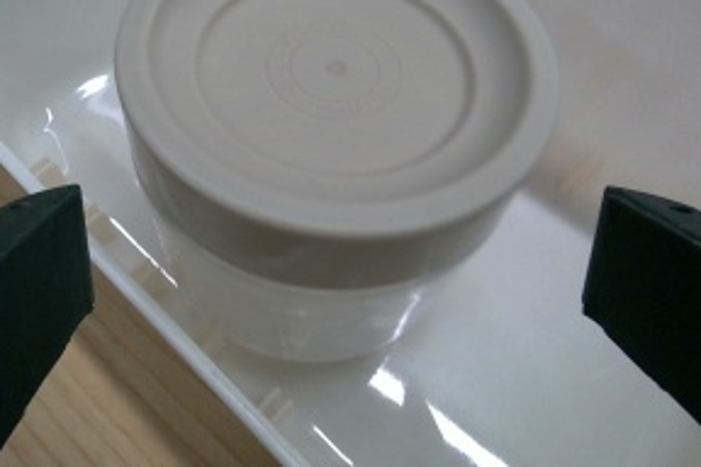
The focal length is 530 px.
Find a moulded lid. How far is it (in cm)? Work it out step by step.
Pixel: (337, 86)
Endpoints: (118, 76), (553, 76)
Apparent size = 553 - 118 = 435 px
Actual size ≈ 7.5 cm
Distance = focal length * actual size / apparent size = 530 * 7.5 / 435 = 9.1 cm
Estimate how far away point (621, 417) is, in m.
0.14
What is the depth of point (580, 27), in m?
0.15
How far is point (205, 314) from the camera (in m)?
0.15
